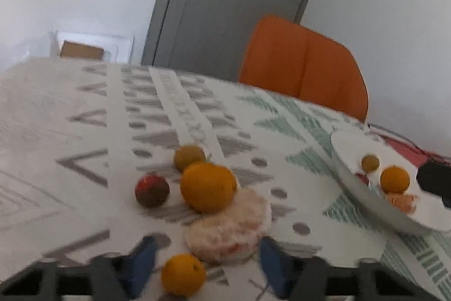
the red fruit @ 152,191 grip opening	1 inch
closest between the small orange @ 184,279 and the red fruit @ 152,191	the small orange
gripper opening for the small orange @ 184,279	1 inch
